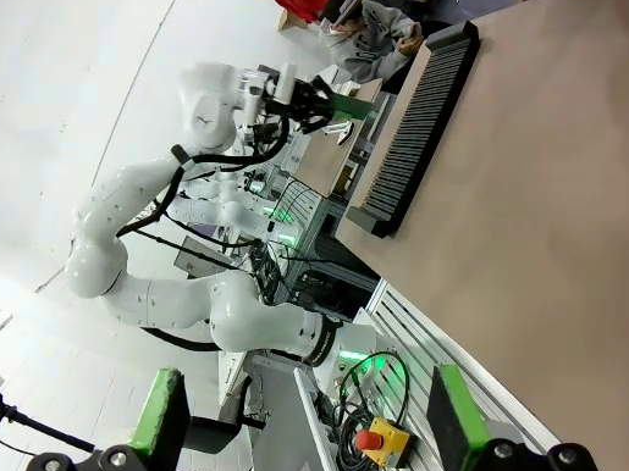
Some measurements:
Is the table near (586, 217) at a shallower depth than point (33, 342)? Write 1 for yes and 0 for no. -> 1
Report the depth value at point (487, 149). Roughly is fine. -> 66 cm.
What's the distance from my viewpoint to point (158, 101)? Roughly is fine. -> 468 cm.
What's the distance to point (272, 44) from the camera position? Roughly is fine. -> 484 cm.
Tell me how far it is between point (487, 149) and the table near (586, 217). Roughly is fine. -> 26 cm.
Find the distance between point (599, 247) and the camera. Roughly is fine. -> 39 cm.
